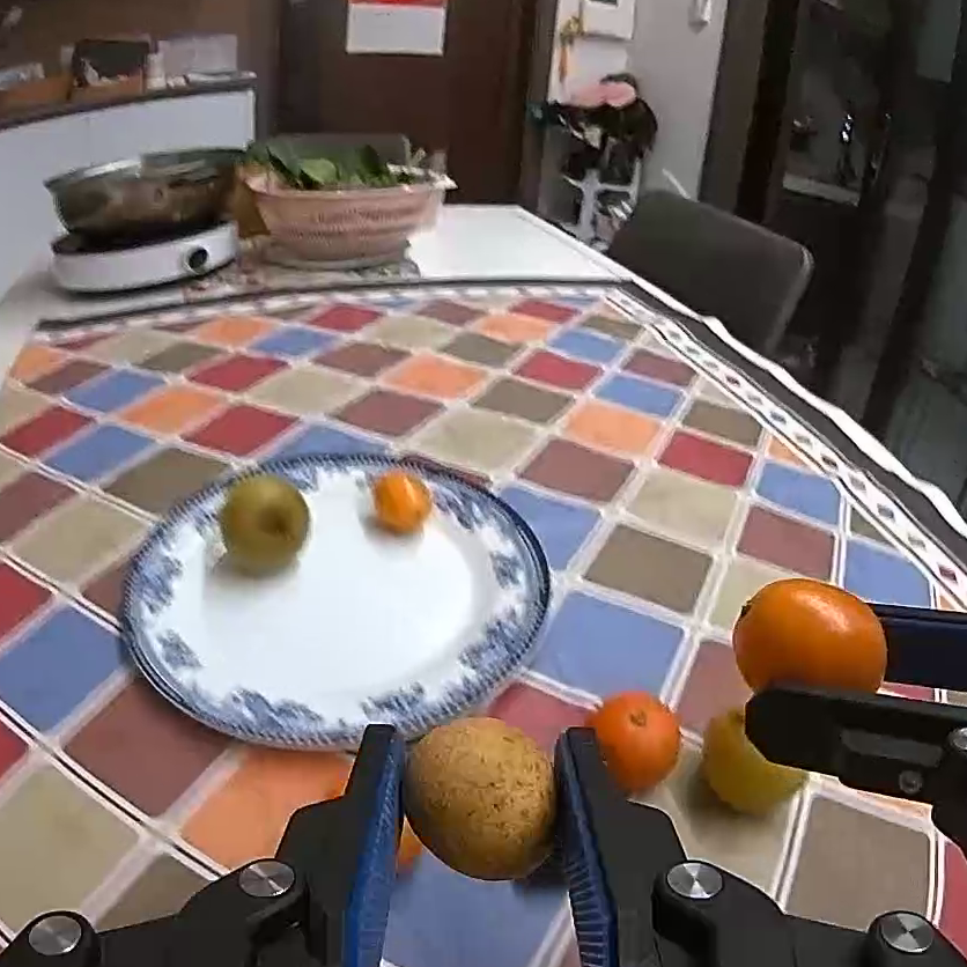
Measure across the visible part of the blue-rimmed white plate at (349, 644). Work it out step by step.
True size ≈ 21.7 cm
Opposite edges: (120, 612), (551, 590)
Size in pixels = √((551 − 120)² + (612 − 590)²) = 432 px
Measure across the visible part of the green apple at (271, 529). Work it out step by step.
True size ≈ 4.7 cm
Opposite edges: (218, 512), (305, 541)
Size in pixels = √((305 − 218)² + (541 − 512)²) = 92 px
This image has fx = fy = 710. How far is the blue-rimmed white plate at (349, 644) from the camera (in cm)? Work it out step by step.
Depth = focal length × true size ÷ size in pixels = 710 × 21.7 ÷ 432 = 35.7 cm
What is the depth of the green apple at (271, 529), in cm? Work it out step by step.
Depth = focal length × true size ÷ size in pixels = 710 × 4.7 ÷ 92 = 36.3 cm
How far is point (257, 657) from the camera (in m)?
0.320
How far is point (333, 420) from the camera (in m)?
0.508
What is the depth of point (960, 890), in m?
0.240
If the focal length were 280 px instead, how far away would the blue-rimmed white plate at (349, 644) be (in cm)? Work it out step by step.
Depth = focal length × true size ÷ size in pixels = 280 × 21.7 ÷ 432 = 14.1 cm
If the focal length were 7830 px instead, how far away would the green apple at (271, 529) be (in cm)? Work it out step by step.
Depth = focal length × true size ÷ size in pixels = 7830 × 4.7 ÷ 92 = 400.0 cm
